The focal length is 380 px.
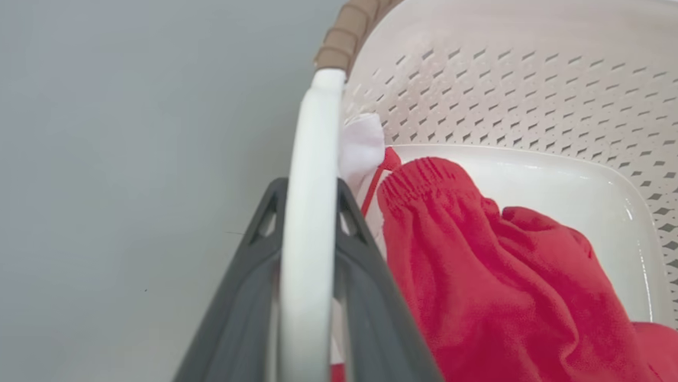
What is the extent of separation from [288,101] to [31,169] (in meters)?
0.167

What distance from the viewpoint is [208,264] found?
0.219 metres

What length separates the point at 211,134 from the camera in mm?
235

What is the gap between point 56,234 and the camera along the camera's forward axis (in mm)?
202

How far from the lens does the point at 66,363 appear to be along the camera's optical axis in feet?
0.629

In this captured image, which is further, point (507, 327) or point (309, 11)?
point (309, 11)

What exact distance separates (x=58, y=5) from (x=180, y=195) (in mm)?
162

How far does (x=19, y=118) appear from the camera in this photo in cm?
20.9

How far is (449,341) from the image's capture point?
14.2 centimetres

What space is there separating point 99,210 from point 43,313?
64 millimetres

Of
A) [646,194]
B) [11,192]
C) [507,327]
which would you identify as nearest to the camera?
[507,327]

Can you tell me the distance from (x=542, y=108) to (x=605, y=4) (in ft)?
0.210

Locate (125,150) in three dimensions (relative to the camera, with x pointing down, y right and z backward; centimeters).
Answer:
(-2.6, -13.4, -22.0)

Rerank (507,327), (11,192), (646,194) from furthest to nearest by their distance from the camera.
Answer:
1. (646,194)
2. (11,192)
3. (507,327)

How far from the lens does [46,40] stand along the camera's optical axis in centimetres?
22.1

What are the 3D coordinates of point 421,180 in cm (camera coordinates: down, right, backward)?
(-0.5, 3.6, -16.8)

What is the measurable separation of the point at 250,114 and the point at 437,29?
13.1 centimetres

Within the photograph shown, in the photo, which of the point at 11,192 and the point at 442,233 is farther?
the point at 11,192

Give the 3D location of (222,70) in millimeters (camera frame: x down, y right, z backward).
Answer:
(-83, -79, -245)

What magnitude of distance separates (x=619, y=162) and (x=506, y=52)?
0.428ft

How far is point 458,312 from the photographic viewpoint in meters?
0.143

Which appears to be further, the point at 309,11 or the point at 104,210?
the point at 309,11

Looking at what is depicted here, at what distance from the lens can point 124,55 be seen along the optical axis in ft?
0.759
